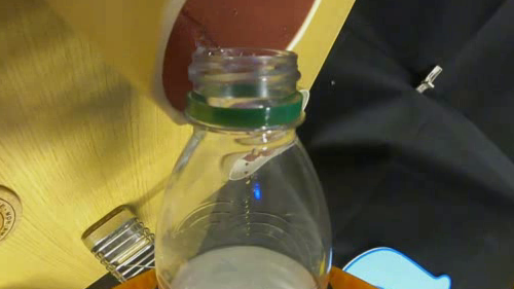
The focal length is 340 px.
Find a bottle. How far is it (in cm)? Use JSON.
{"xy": [244, 257], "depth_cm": 9.1}
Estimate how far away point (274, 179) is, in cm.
9.3
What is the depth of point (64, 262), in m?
0.347
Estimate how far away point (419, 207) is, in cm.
76.3
